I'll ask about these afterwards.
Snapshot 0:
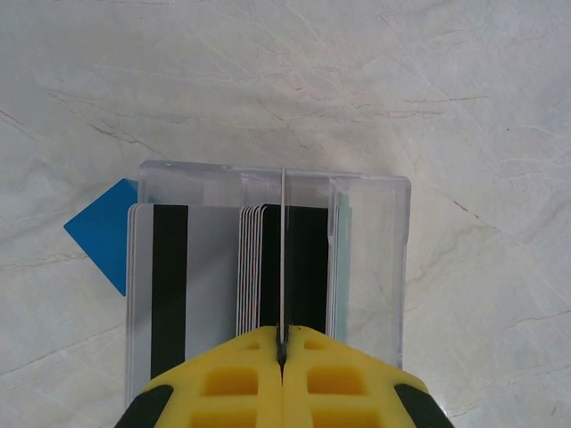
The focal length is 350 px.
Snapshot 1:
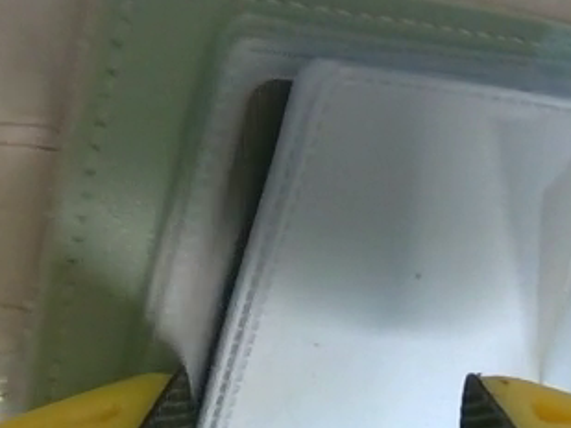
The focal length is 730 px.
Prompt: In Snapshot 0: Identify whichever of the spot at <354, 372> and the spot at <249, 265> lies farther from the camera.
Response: Of the spot at <354, 372> and the spot at <249, 265>, the more distant from the viewpoint is the spot at <249, 265>.

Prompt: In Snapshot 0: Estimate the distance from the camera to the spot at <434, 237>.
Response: The spot at <434, 237> sits 18.9 centimetres from the camera.

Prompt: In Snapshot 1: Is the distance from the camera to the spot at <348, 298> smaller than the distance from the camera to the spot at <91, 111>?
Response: no

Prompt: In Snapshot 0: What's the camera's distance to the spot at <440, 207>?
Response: Seen from the camera, the spot at <440, 207> lies at a depth of 18.9 centimetres.

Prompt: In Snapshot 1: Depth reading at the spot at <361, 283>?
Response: The camera sees the spot at <361, 283> at a depth of 10.3 centimetres.

